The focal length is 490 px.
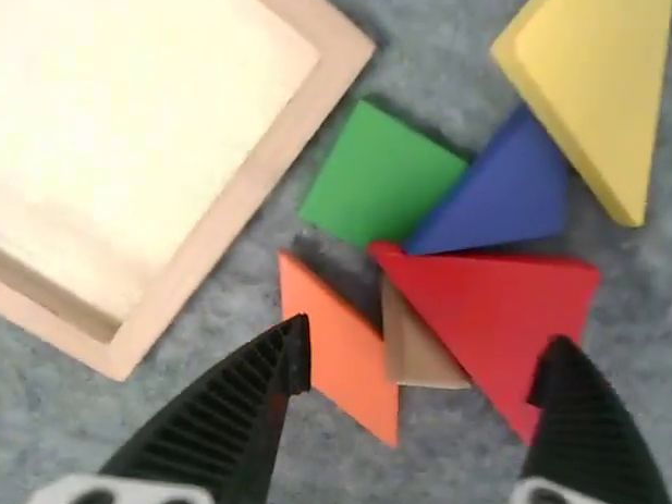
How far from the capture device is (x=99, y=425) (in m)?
0.164

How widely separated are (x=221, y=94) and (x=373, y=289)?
72 millimetres

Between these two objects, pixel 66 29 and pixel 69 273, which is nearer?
pixel 66 29

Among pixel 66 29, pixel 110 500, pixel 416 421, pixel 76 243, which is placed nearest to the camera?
pixel 110 500

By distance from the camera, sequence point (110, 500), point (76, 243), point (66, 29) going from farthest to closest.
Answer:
1. point (76, 243)
2. point (66, 29)
3. point (110, 500)

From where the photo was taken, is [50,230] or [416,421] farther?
[416,421]

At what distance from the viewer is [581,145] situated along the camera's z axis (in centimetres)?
12.9

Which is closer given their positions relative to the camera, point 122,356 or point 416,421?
point 122,356

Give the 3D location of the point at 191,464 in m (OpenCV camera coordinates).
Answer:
(-0.024, 0.035, 0.082)

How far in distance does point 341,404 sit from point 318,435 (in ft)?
0.074

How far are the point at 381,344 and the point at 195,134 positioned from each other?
0.263ft

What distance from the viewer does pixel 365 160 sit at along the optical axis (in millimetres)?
134

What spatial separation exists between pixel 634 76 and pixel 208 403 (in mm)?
128

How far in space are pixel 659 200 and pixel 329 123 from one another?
0.100 meters

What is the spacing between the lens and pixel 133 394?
0.162 metres

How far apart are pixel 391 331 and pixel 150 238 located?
7.5 cm

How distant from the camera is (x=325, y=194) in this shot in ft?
0.447

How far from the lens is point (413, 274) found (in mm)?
138

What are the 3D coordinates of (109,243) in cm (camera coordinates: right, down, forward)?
(-6.5, -0.3, 14.3)

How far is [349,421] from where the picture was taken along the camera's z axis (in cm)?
16.7

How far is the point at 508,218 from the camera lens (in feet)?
0.453

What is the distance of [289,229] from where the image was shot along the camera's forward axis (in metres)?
0.147

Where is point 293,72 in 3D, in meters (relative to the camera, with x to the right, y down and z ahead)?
(-0.011, -0.046, 0.128)
